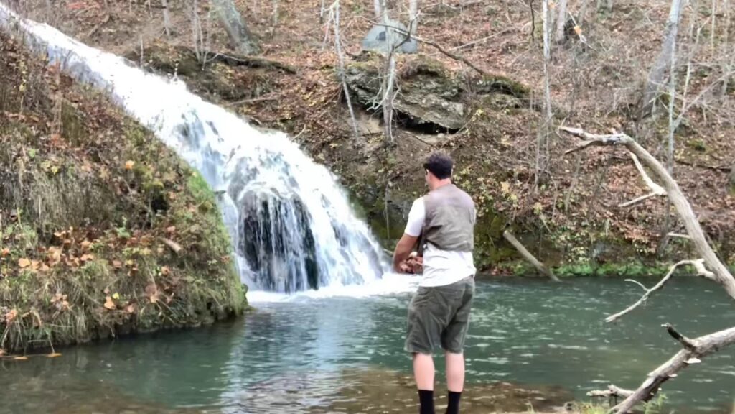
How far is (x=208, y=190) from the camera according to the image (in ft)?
35.5

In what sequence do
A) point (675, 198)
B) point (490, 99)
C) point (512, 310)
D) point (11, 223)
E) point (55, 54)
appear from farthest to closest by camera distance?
point (490, 99) → point (55, 54) → point (512, 310) → point (11, 223) → point (675, 198)

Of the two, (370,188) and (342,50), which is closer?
(370,188)

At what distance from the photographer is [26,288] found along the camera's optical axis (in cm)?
797

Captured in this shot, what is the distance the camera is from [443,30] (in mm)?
25688

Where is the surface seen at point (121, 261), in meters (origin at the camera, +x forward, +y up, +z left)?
(8.88, -0.66, 2.99)

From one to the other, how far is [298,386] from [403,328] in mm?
3080

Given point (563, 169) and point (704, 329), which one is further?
point (563, 169)

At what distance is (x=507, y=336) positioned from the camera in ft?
30.7

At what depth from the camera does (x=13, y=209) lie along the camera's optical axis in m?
8.89

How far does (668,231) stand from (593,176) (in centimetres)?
231

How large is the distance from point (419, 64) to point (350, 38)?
7008 mm

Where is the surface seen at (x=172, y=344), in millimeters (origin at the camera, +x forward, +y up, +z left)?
(8570, -1615, 2290)

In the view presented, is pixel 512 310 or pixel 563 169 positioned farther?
pixel 563 169

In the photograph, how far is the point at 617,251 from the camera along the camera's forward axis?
51.6ft

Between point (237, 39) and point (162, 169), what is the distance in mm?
11952

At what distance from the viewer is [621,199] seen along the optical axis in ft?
55.2

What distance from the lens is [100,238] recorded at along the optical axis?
29.8ft

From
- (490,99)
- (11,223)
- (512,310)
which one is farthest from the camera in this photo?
(490,99)

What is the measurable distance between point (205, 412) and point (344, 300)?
5.93 metres

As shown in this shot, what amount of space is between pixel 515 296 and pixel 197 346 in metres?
6.11

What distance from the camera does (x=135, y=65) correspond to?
59.8ft

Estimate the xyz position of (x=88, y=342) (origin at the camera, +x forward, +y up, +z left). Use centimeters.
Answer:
(842, -156, 322)
